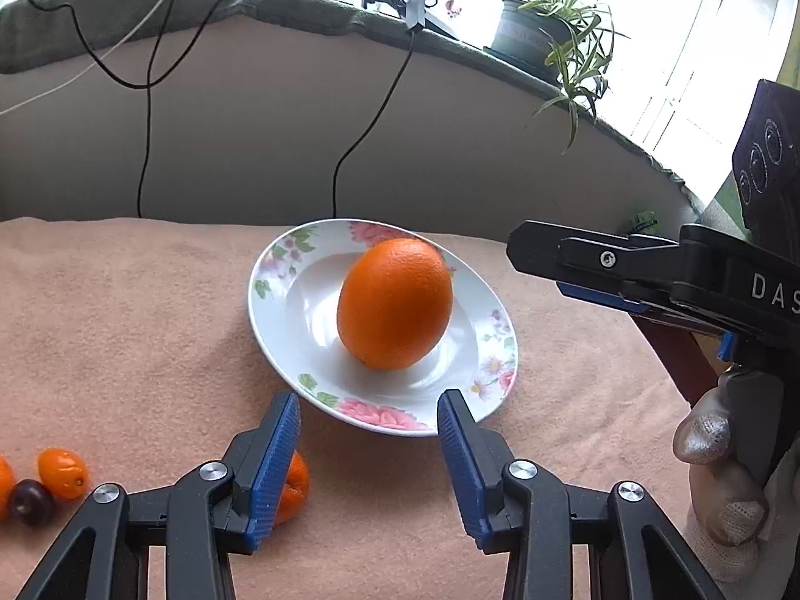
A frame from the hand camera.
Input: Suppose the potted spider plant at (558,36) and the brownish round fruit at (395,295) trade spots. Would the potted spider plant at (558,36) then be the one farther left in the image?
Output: yes
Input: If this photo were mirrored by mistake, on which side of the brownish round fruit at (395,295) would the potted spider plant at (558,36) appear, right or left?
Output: left
